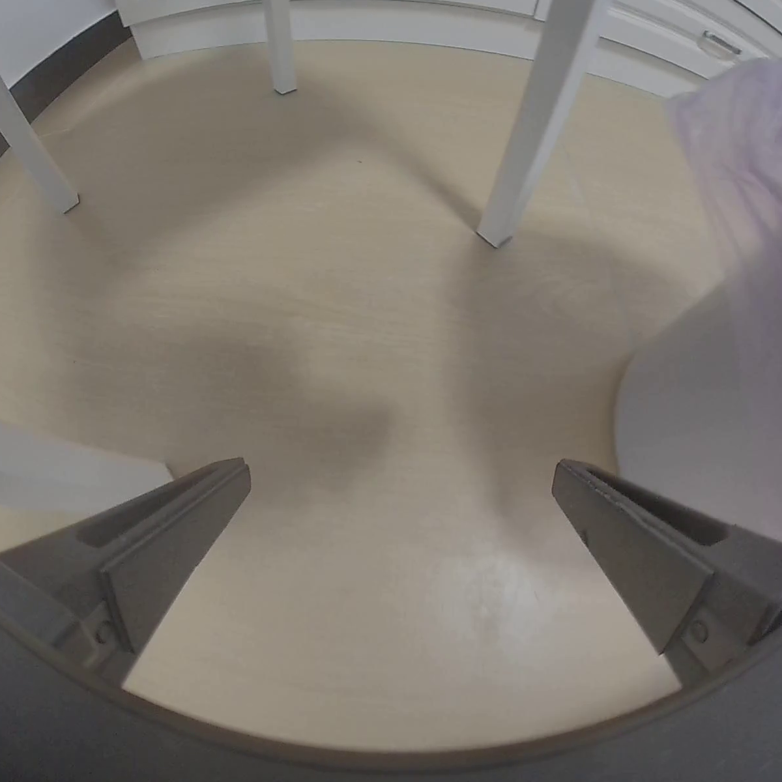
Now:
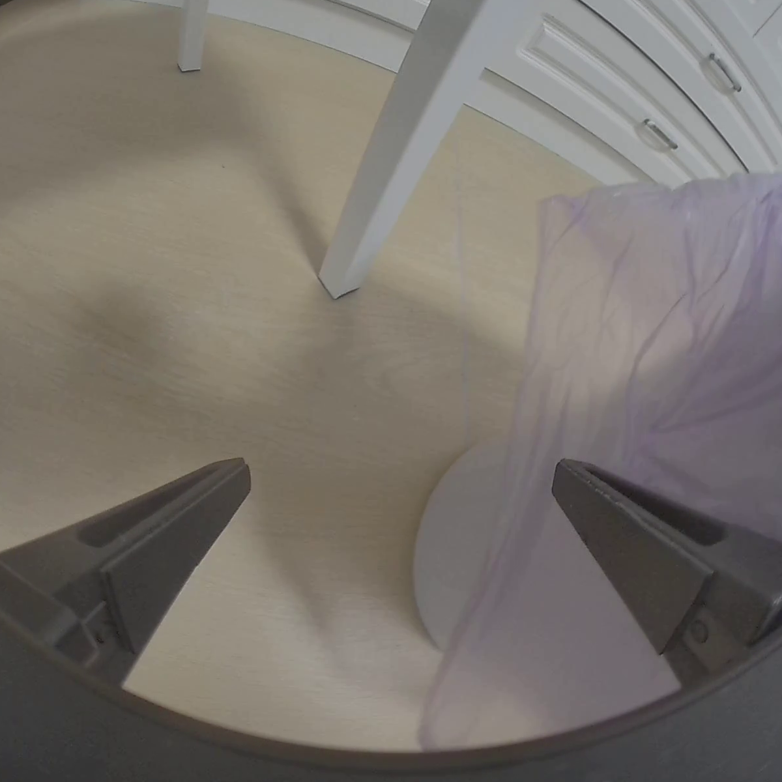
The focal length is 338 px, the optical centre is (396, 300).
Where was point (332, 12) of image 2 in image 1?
[387, 8]
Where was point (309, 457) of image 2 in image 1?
[514, 378]
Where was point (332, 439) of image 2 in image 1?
[529, 360]
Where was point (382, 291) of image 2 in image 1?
[530, 235]
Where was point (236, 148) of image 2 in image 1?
[363, 145]
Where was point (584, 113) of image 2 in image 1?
[645, 39]
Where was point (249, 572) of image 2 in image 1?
[486, 485]
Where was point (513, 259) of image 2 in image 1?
[626, 189]
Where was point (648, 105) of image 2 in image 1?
[701, 17]
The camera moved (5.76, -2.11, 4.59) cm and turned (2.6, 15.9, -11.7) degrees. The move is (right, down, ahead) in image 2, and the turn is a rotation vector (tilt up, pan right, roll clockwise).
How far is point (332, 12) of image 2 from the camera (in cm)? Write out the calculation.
Same point in image 1: (387, 8)
Lens distortion: too large to triangulate
Depth by eye ≈ 45.3 cm
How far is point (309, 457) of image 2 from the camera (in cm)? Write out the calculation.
Same point in image 1: (514, 378)
Lens distortion: too large to triangulate
Depth by eye ≈ 19.2 cm
